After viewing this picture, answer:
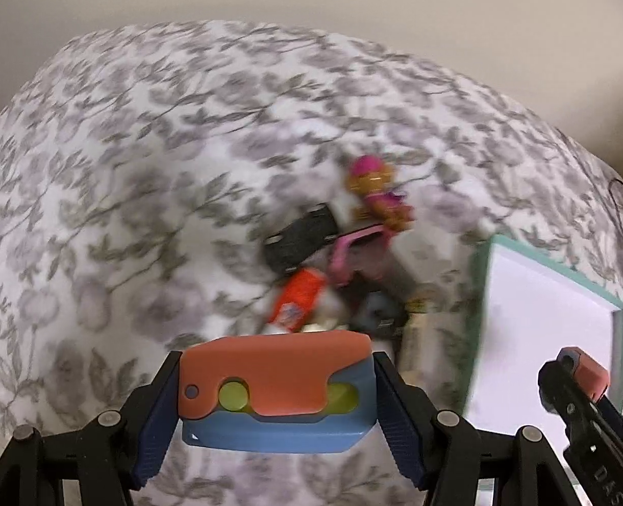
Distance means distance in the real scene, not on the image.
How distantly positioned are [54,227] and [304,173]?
0.943 ft

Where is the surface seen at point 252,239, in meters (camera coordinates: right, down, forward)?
(-0.053, -0.012, 0.279)

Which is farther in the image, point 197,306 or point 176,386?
point 197,306

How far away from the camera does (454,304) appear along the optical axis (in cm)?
27.4

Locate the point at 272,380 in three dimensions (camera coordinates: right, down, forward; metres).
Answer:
(-0.012, 0.042, 0.096)

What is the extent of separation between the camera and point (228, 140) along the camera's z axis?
0.319 metres

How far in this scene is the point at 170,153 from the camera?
1.015ft

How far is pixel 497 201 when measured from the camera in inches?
12.69

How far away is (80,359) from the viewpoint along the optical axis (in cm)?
21.9

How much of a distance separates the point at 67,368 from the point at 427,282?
352 mm

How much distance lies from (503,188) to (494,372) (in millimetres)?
218

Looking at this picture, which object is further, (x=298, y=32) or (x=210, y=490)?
(x=298, y=32)

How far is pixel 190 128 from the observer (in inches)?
12.84

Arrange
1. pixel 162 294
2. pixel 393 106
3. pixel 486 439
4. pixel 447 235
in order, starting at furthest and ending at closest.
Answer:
pixel 393 106
pixel 447 235
pixel 162 294
pixel 486 439

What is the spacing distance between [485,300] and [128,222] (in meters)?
0.346

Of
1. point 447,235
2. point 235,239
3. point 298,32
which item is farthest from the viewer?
point 298,32

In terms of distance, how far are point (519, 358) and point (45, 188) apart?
578 mm

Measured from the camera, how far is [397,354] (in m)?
0.251

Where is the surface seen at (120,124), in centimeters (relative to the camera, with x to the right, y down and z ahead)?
(-24.0, -17.3, 32.7)

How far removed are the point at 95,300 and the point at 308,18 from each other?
516 mm

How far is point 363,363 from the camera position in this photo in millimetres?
101

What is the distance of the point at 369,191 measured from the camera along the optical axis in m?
0.286

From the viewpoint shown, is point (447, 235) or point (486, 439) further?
point (447, 235)
